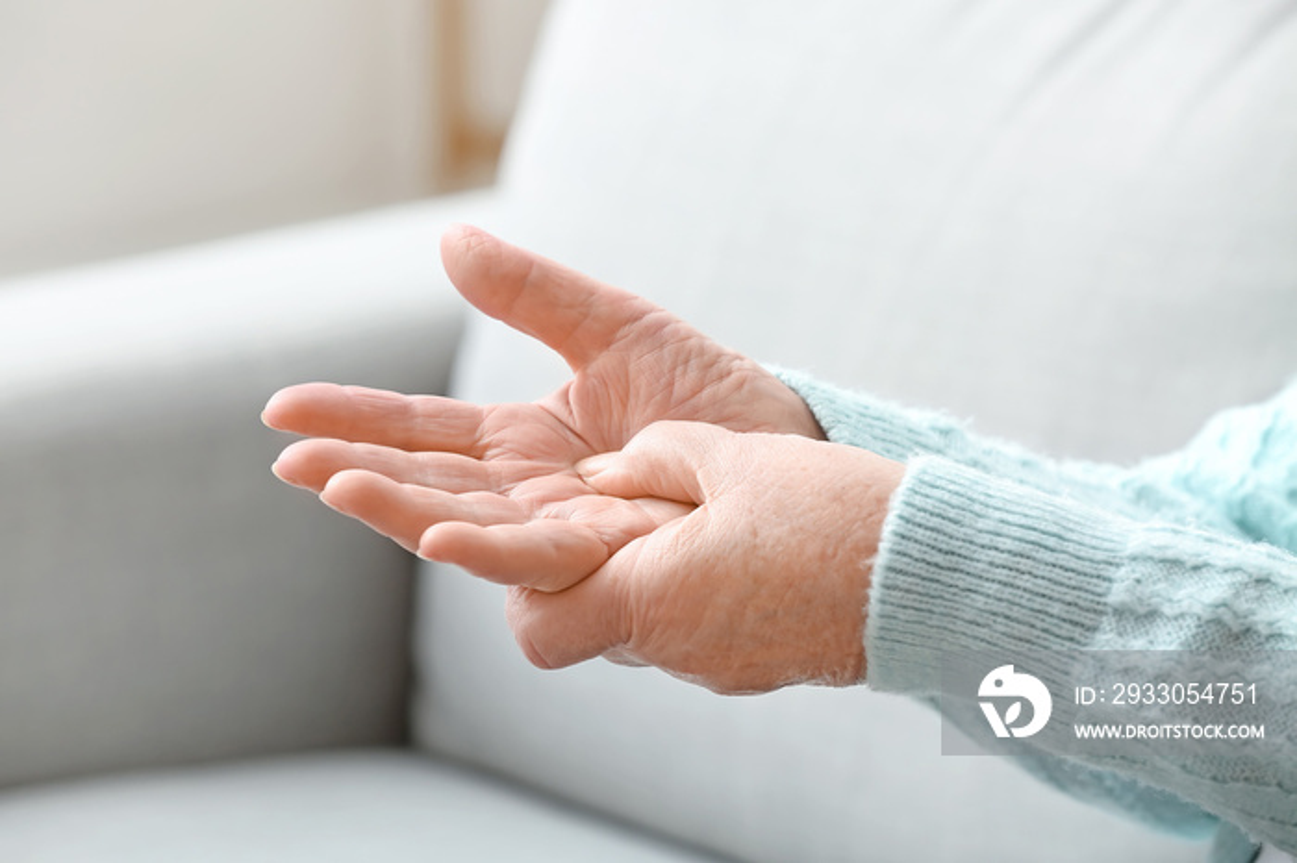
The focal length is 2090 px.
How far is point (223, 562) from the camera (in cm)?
89.9
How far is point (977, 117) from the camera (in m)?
0.839
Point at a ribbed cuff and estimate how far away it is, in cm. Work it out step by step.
Position in the image: (982, 575)
Opposite edges: (869, 608), (1125, 530)
Size in the image = sqrt((1125 - 869)^2 + (608 - 530)^2) = 268 px
Real size: about 8.0 cm
Depth = focal length * real size / size in the image = 2090 * 8.0 / 268 = 62.4 cm
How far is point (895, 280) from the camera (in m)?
0.837
